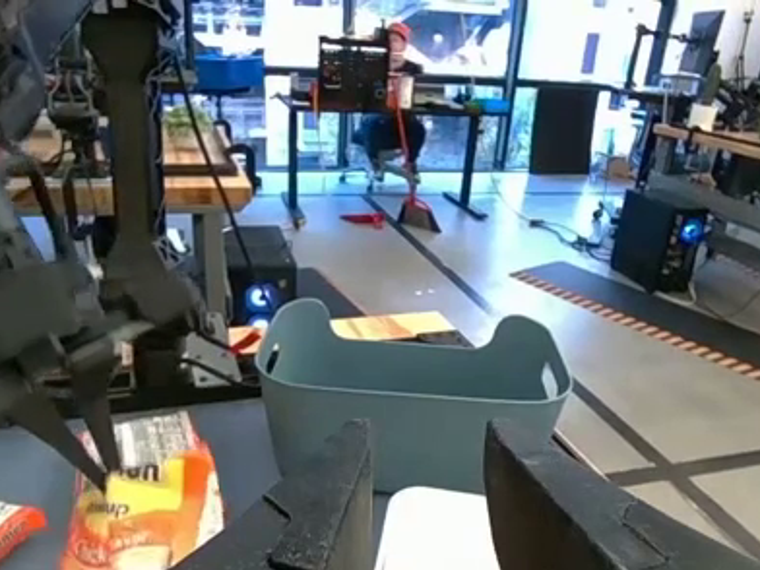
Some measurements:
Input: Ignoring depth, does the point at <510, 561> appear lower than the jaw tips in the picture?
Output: Yes.
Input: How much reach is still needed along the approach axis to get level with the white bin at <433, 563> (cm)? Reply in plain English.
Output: 23.5 cm more.
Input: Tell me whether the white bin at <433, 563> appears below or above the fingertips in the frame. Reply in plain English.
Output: In the frame, the white bin at <433, 563> is below the fingertips.
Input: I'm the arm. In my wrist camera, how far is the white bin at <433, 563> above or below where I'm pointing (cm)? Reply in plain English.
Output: 21.7 cm down relative to the gripper axis.
